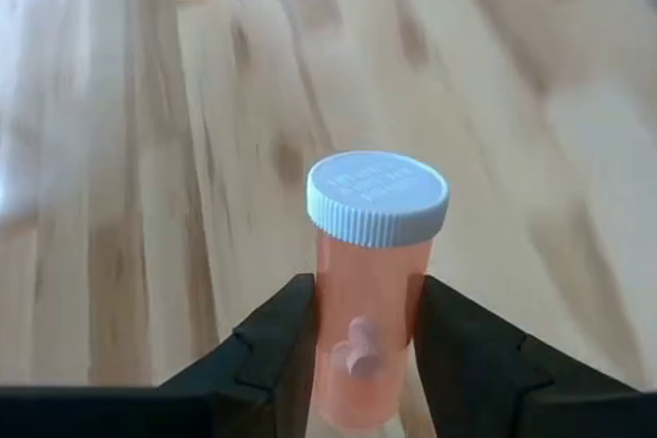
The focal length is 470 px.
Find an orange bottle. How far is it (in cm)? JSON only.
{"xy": [378, 196], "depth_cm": 8.8}
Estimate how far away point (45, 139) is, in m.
0.390
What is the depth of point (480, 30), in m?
0.317
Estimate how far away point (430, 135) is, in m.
0.294
